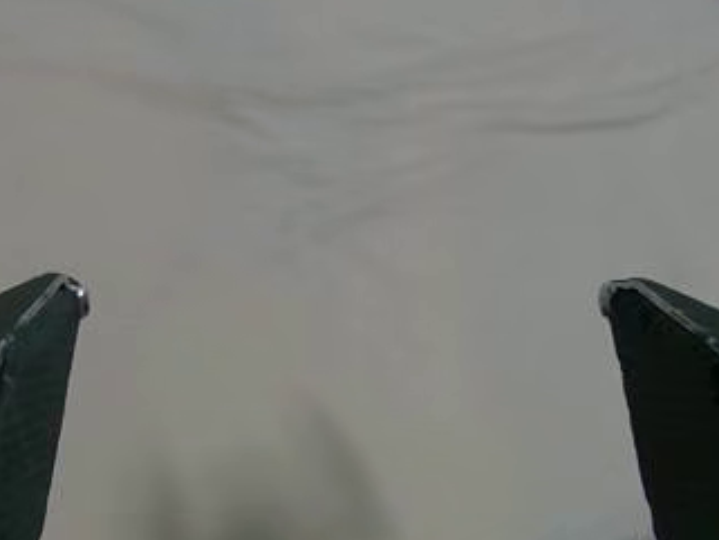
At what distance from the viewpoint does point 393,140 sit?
636 millimetres

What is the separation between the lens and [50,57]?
1.679 ft

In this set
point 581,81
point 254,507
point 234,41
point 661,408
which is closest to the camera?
point 661,408

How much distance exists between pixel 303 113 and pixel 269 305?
154mm

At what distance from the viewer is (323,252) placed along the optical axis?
0.55 m

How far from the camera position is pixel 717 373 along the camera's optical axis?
9.1cm

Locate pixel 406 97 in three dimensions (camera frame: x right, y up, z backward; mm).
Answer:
(34, 127, -668)

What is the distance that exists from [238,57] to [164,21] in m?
0.05

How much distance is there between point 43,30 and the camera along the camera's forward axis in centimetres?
51.9

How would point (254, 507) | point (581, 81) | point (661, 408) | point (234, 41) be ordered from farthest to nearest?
point (581, 81)
point (234, 41)
point (254, 507)
point (661, 408)

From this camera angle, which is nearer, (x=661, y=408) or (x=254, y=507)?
(x=661, y=408)

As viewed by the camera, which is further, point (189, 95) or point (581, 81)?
point (581, 81)

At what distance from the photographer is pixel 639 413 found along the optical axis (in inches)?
4.30

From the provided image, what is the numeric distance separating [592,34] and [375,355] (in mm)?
470

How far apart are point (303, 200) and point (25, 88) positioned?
0.18 meters

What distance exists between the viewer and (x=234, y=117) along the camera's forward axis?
56.4cm

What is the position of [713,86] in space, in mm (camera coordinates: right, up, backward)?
(351, 184, -925)

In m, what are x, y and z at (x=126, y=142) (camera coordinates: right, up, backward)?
(-0.134, 0.073, -0.511)

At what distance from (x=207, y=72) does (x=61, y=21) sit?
0.314ft

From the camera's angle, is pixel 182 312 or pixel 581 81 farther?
pixel 581 81

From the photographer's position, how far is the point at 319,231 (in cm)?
55.6

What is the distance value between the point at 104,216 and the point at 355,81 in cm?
23.8

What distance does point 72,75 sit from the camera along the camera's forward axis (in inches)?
20.24
